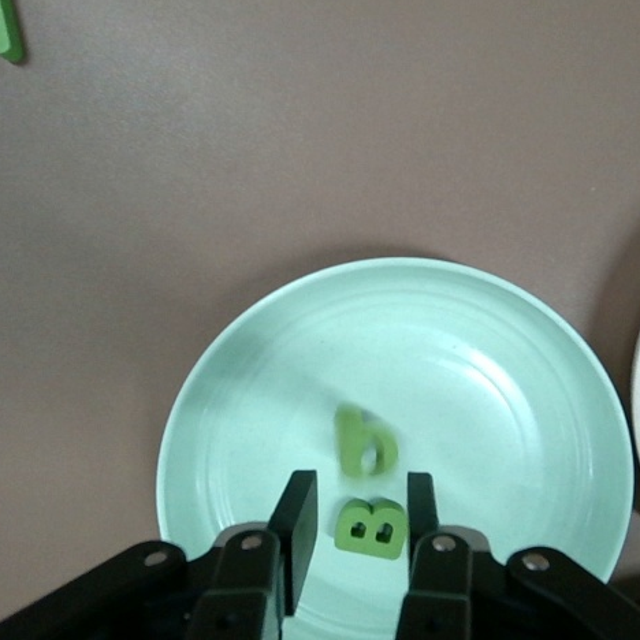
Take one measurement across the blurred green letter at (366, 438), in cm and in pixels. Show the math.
Real span ≈ 2.4 cm
Opposite edges: (336, 441), (391, 437)
Span in the image = sqrt((391 - 336)^2 + (441 - 437)^2) = 55 px
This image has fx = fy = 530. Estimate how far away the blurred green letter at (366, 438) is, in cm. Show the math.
Depth = focal length * real span / span in the image = 530 * 2.4 / 55 = 23.1 cm
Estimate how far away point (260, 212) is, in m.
0.226
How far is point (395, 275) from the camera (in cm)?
21.1
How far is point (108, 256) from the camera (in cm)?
22.5
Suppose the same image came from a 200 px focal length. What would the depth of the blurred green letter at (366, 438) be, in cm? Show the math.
Depth = focal length * real span / span in the image = 200 * 2.4 / 55 = 8.7 cm
